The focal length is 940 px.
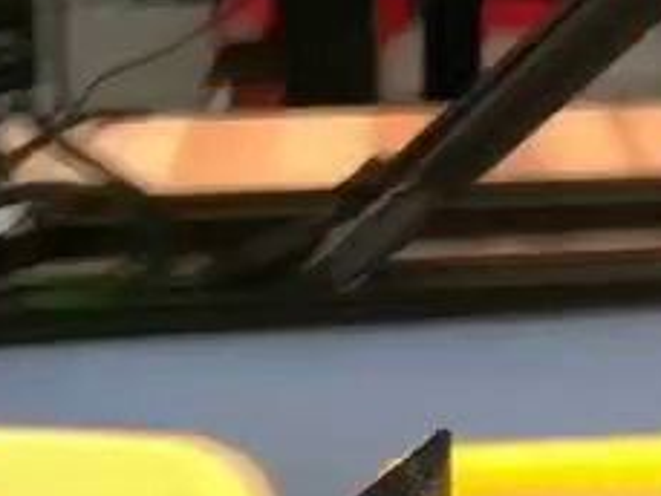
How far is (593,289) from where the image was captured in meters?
0.346

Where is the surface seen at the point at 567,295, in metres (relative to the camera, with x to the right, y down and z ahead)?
(0.091, 0.018, 0.348)

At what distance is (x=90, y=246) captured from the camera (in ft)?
1.235

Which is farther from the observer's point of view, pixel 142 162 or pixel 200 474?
pixel 142 162

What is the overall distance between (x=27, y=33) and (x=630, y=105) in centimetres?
31.7

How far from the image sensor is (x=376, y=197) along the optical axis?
0.328 m

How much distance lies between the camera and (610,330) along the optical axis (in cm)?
33.9

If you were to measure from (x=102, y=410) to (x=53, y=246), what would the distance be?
82 millimetres

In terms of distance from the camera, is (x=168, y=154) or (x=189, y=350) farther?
(x=168, y=154)

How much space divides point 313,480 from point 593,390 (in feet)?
0.334

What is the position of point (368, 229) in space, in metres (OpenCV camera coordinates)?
(0.014, -0.006, 0.329)

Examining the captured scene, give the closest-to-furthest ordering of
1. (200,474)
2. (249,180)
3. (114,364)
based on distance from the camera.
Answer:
(200,474), (114,364), (249,180)

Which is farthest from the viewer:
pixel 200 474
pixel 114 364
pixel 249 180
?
pixel 249 180

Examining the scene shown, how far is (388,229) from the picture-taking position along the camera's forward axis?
0.329 m

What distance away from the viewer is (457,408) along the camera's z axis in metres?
0.314

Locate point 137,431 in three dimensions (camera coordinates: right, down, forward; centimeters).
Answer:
(-6.1, 6.0, 31.4)

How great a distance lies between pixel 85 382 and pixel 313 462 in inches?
3.45

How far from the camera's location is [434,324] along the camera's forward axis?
34.7cm

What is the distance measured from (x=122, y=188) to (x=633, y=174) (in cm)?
21.5

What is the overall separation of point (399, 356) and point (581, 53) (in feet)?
0.401

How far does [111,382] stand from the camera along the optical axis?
0.332 m

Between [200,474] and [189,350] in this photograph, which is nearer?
[200,474]

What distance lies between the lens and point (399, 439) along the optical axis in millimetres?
303
